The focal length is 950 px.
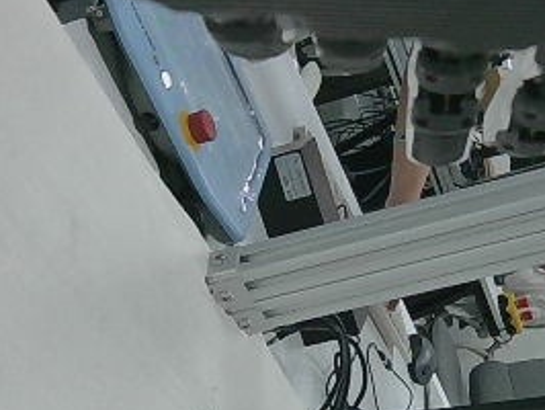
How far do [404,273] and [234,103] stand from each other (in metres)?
0.331

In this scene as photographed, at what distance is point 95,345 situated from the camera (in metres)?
0.493

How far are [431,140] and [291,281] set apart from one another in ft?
1.324

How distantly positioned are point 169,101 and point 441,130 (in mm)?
563

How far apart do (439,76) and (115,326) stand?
36.5cm

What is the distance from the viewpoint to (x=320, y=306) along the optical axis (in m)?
0.633

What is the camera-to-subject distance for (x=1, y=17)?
1.640 ft

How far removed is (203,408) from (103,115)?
190 millimetres

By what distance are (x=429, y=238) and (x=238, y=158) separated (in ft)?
0.957

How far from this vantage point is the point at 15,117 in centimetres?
48.6

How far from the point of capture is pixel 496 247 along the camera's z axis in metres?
0.609

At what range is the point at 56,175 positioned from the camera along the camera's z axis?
50.6cm

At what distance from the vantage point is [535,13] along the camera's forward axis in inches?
3.50

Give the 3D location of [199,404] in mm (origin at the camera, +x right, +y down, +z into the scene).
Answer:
(-45, 125, 589)

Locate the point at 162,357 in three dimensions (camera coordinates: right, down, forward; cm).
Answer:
(-6.5, 9.1, 56.3)

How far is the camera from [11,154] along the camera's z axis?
0.472 metres

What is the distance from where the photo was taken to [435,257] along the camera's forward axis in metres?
0.614

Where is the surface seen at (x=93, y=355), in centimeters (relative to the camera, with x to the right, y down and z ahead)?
(-9.1, 7.7, 48.7)
